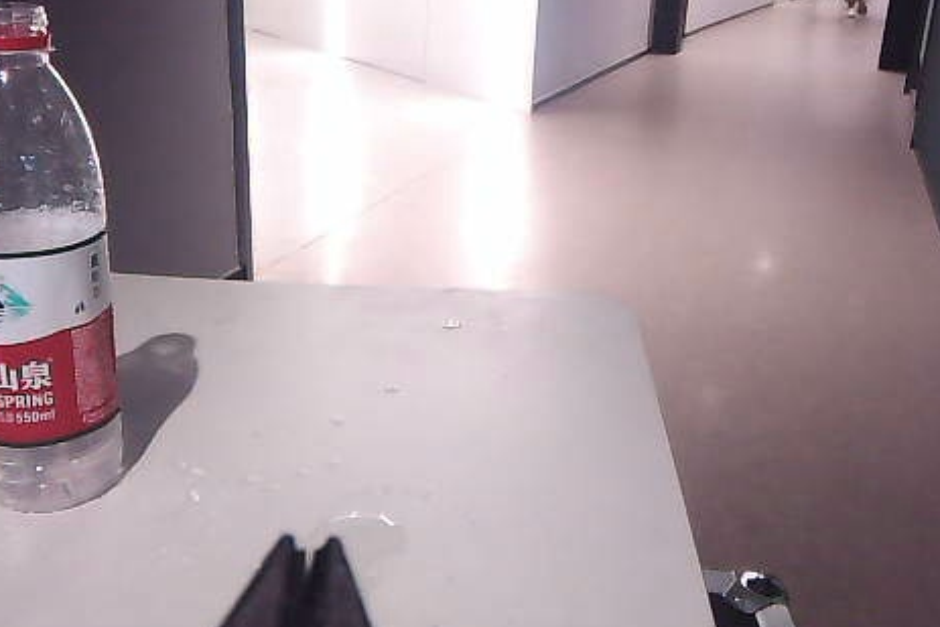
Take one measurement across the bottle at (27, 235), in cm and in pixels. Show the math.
Physical size ~ 23.0 cm
Opposite edges: (4, 2), (55, 510)
Apparent size = sqrt((55 - 4)**2 + (510 - 2)**2) = 511 px
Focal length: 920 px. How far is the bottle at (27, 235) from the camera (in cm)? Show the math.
Depth = focal length * physical size / apparent size = 920 * 23.0 / 511 = 41.4 cm
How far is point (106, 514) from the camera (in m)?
0.429
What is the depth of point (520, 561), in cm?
40.2
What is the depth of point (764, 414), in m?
2.175
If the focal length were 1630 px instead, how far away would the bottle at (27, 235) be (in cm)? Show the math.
Depth = focal length * physical size / apparent size = 1630 * 23.0 / 511 = 73.4 cm
